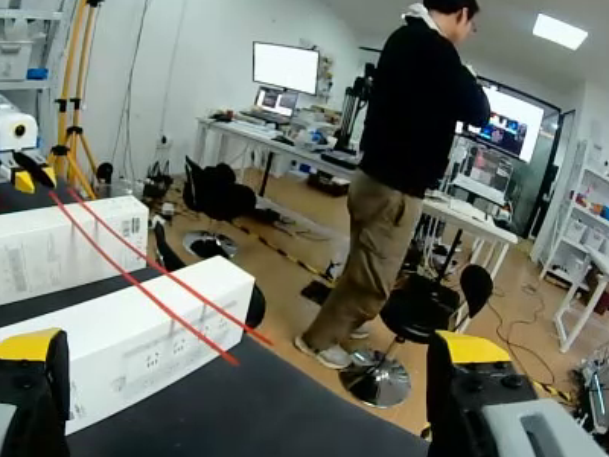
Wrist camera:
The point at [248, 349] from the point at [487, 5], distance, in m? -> Somewhere around 3.669 meters.
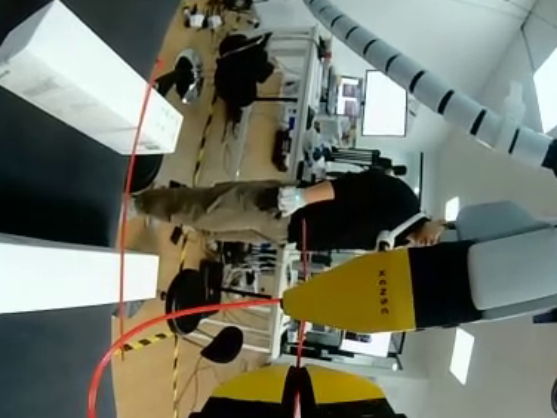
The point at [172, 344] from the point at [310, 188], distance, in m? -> Somewhere around 1.526 meters.
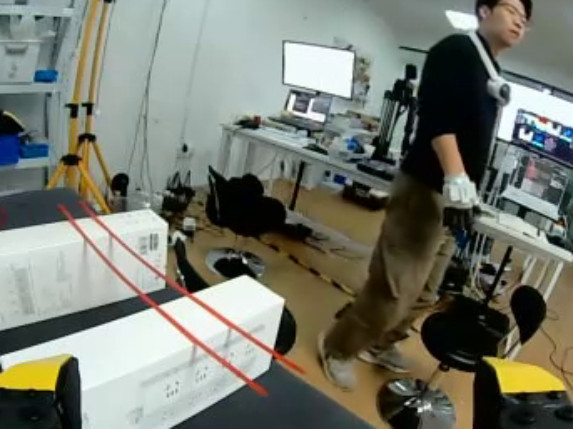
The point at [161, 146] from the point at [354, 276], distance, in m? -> Somewhere around 1.885 meters.
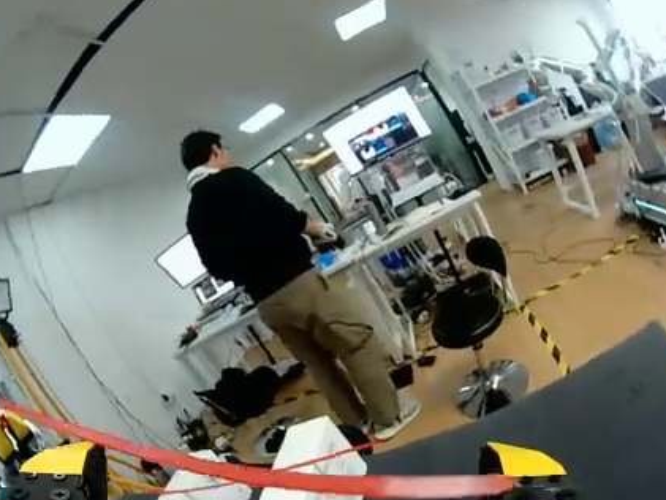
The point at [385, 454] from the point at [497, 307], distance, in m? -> Somewhere around 1.005 meters.
